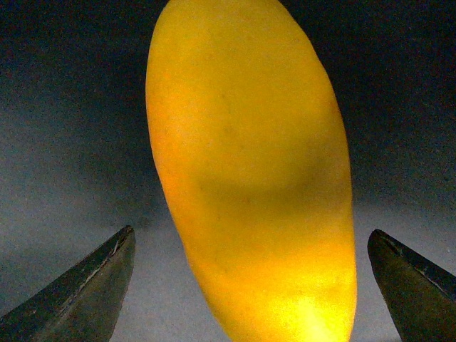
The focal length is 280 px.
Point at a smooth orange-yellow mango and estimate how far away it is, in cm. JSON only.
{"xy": [249, 178], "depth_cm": 6.7}
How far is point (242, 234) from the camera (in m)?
0.069
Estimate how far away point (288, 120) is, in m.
0.067
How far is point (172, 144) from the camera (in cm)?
7.1
